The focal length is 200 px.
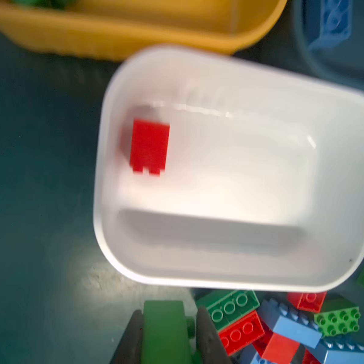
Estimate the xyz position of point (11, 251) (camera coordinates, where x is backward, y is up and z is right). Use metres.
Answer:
(-0.188, -0.065, -0.171)

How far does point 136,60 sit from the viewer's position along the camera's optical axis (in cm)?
14.3

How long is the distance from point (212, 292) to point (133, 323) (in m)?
0.18

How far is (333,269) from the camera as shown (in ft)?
0.67

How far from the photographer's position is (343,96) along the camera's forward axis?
0.18m

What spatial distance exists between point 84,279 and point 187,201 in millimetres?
135

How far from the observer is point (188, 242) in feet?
0.73

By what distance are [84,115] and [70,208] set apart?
0.285 feet

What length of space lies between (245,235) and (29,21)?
25.6 cm

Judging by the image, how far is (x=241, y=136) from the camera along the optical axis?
0.23 meters

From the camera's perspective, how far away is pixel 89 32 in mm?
145

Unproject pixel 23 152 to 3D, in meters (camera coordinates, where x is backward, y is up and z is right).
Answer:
(-0.186, 0.025, -0.152)

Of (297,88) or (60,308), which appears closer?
(297,88)

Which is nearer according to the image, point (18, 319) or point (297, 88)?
point (297, 88)

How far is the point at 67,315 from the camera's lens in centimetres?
20.2

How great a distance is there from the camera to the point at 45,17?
5.22 inches

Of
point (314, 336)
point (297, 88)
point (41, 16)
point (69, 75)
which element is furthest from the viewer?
point (314, 336)

